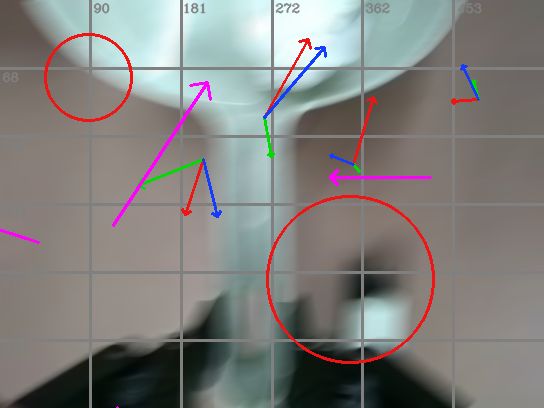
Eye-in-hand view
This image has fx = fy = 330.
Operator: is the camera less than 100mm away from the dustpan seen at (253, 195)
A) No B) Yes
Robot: A) No
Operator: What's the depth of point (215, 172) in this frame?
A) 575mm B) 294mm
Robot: B) 294mm
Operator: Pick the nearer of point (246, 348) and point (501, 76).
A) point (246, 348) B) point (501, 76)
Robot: A) point (246, 348)
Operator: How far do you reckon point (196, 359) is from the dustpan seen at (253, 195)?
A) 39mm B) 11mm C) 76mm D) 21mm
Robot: C) 76mm
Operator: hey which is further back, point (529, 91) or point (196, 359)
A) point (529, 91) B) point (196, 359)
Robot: A) point (529, 91)
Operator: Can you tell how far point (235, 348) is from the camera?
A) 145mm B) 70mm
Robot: A) 145mm
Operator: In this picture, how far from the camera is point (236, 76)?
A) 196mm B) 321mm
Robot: A) 196mm
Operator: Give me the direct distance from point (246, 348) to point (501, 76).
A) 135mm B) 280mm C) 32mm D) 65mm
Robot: B) 280mm
